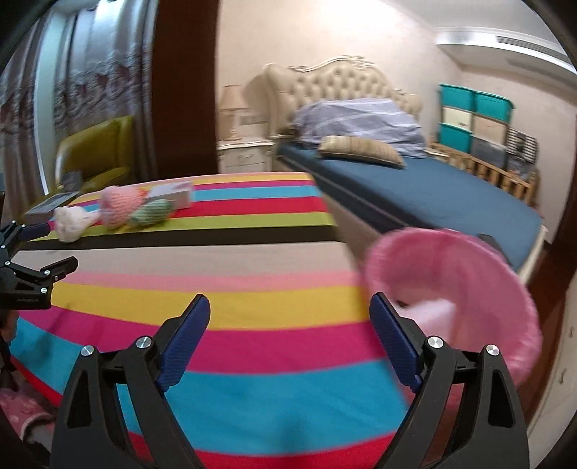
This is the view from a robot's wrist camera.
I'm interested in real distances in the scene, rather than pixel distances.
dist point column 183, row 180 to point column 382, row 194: 731 mm
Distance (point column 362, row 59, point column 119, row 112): 2428 mm
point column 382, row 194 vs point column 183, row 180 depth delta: 322 mm
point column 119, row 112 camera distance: 1228 mm
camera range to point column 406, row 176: 1060 mm
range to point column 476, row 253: 240 mm
